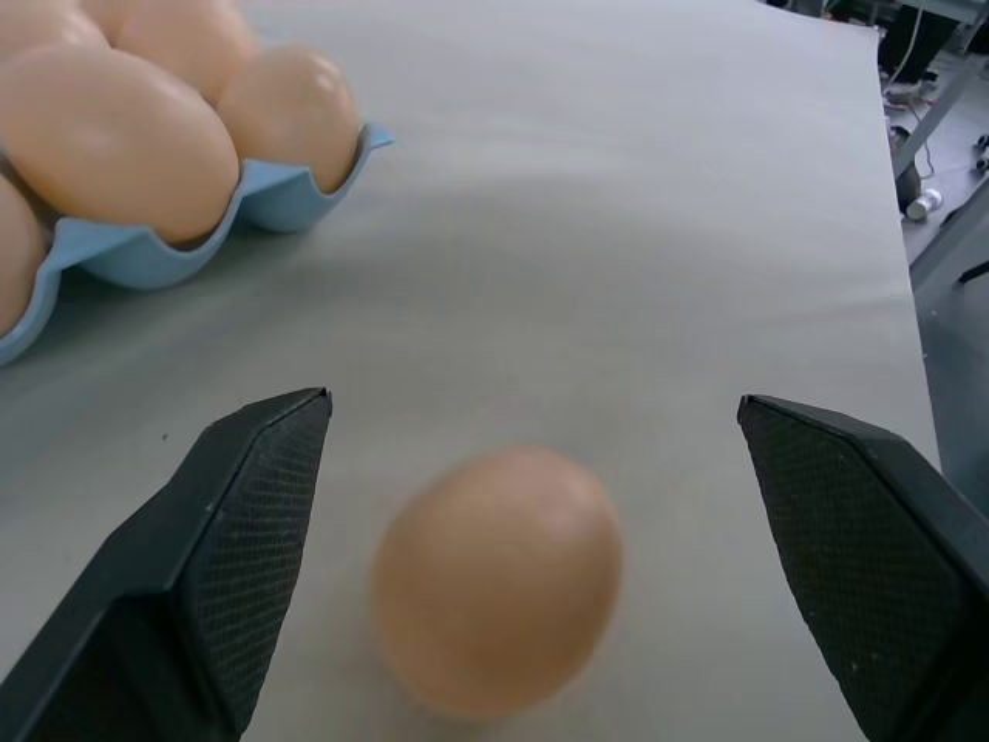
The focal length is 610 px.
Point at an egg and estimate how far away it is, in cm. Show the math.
Pixel: (499, 575)
Endpoints: (439, 480), (560, 689)
Size in the image = sqrt((560 - 439)^2 + (689 - 480)^2) = 241 px
True size: about 4.2 cm
Depth = focal length * true size / size in the image = 610 * 4.2 / 241 = 10.6 cm
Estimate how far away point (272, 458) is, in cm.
7.5
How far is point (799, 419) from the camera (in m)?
0.084
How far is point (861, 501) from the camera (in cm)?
7.0
